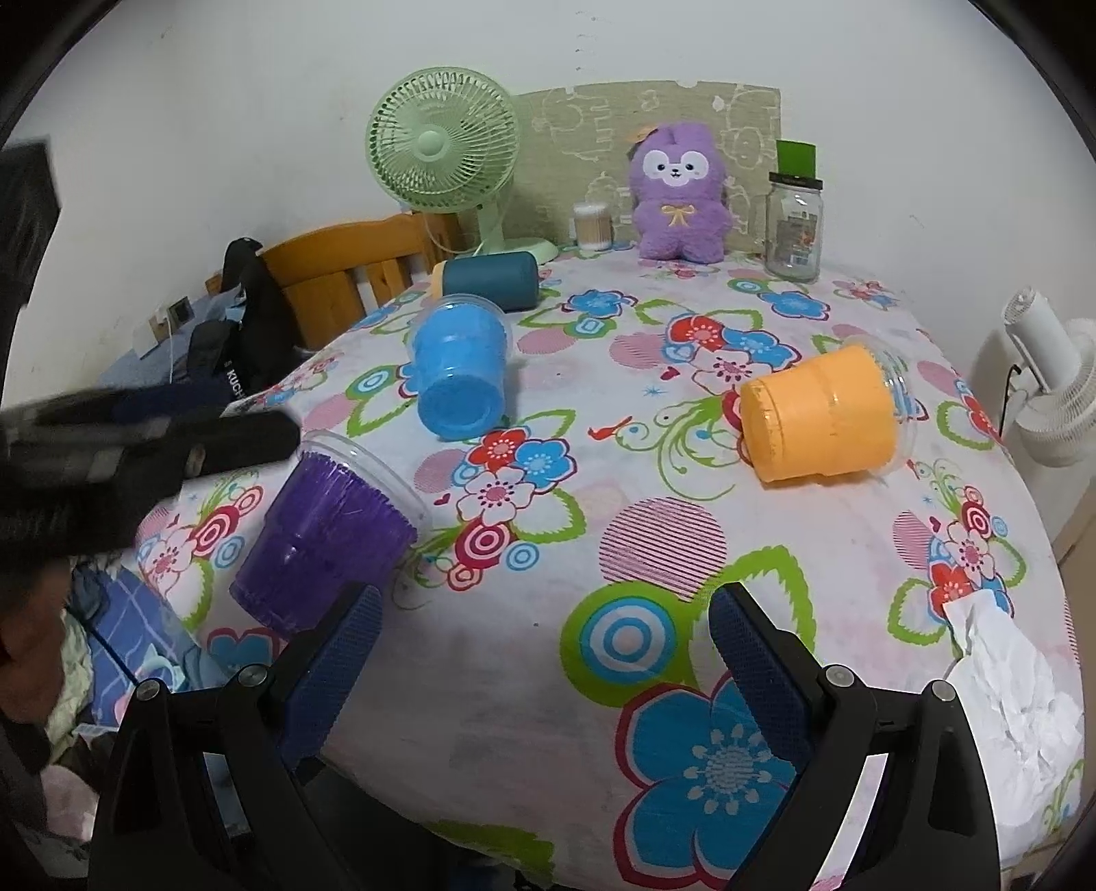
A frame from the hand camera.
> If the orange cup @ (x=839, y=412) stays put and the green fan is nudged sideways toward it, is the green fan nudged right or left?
Right.
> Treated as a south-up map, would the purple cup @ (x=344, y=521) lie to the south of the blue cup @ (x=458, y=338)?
No.
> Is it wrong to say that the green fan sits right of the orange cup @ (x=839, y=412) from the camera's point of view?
Yes.
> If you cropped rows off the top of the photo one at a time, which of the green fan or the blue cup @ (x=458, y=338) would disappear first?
The green fan.
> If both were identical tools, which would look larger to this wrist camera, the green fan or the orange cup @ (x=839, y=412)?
The orange cup.
